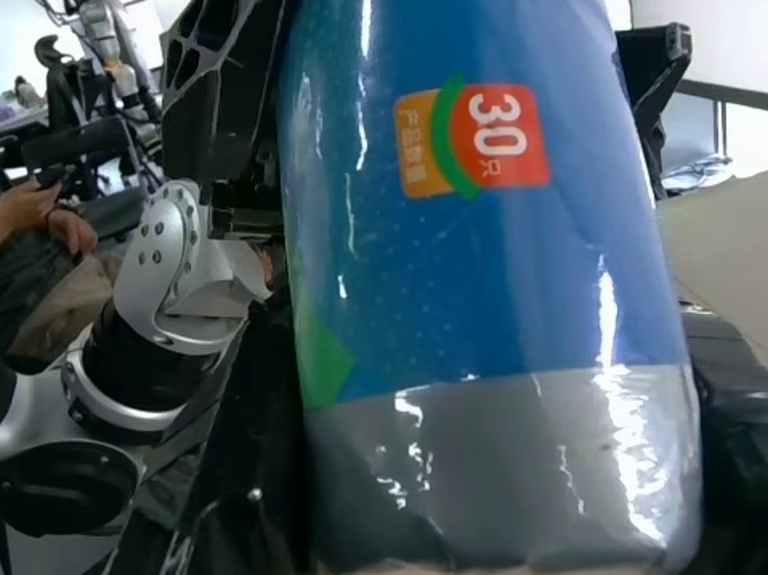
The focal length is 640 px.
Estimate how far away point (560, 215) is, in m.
0.061
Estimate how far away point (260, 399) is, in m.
0.064
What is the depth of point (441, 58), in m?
0.066
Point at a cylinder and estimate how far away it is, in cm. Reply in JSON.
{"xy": [499, 401], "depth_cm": 5.7}
